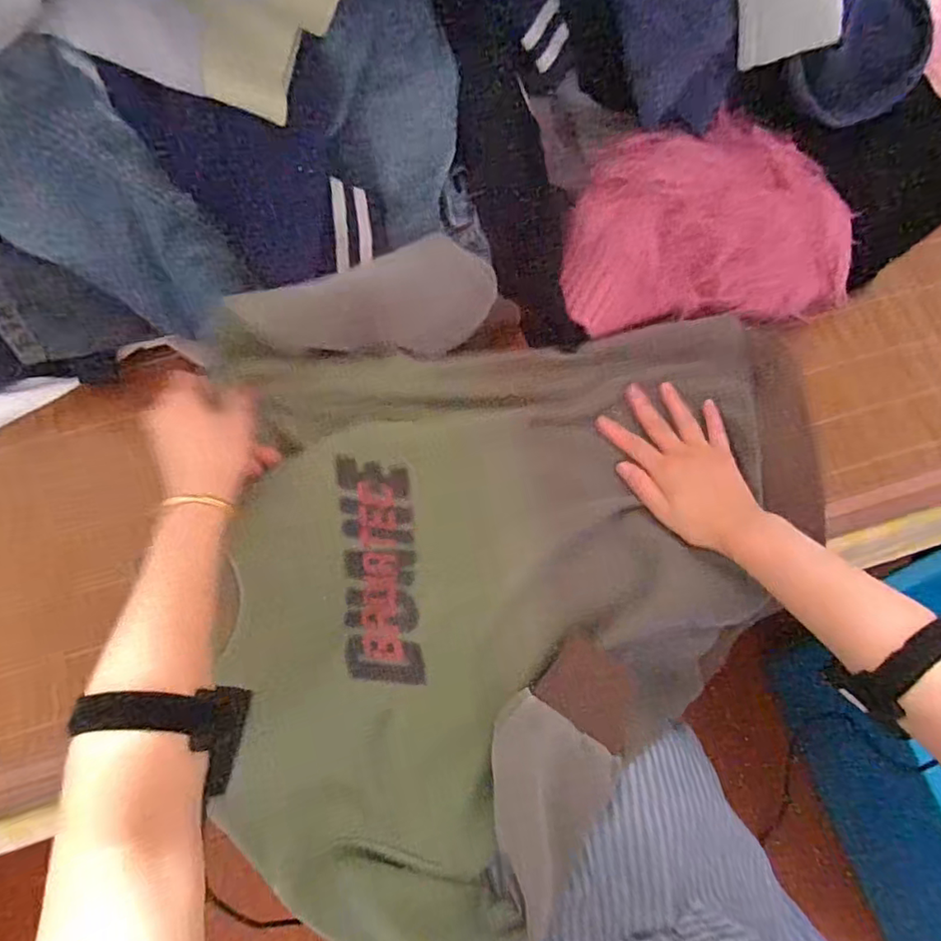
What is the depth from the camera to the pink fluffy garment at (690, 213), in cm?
52.5
